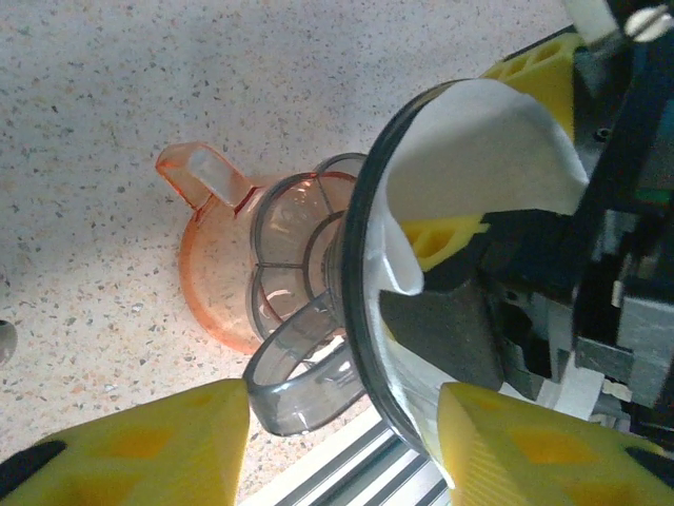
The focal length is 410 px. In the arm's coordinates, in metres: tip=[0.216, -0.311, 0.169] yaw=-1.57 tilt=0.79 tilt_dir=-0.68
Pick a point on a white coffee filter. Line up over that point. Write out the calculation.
White coffee filter: pixel (474, 148)
Spot straight below the gripper: (319, 393)
Gap right in the picture ≈ 0.040 m
Gap up in the picture ≈ 0.066 m
Picture right, in the arm's axes = (cos(yaw), sin(yaw)) = (cos(-1.57), sin(-1.57)) = (0.001, -1.000)
Picture up, in the arm's axes = (-sin(yaw), cos(yaw)) = (1.000, 0.001)
Move = gap right × picture right + gap up × picture up = 0.040 × (0.001, -1.000) + 0.066 × (1.000, 0.001) = (0.066, -0.040) m
New position = tip + move = (0.216, -0.311) + (0.066, -0.040) = (0.282, -0.351) m
Distance to move = √(0.066² + (-0.040)²) = 0.077 m
Lined up already (within 0.02 m)? 0.077 ≥ 0.02, so no
